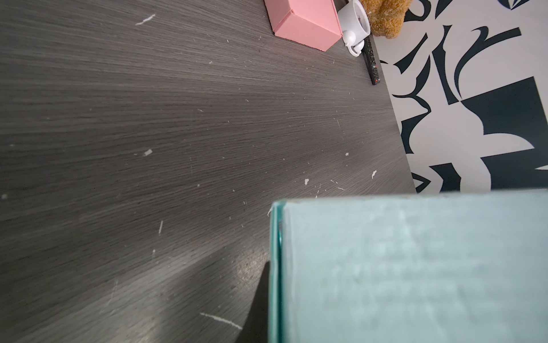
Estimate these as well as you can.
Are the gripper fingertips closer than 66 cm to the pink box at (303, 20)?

yes

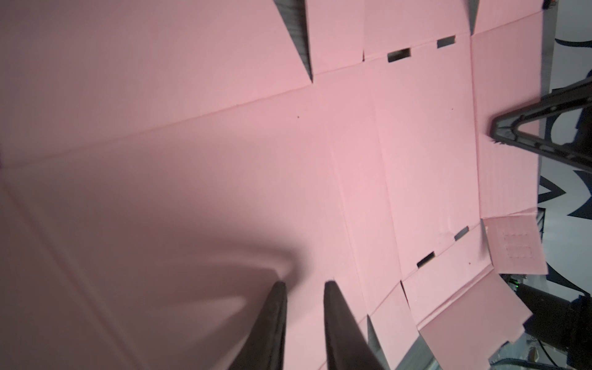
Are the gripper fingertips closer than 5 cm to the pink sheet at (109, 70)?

no

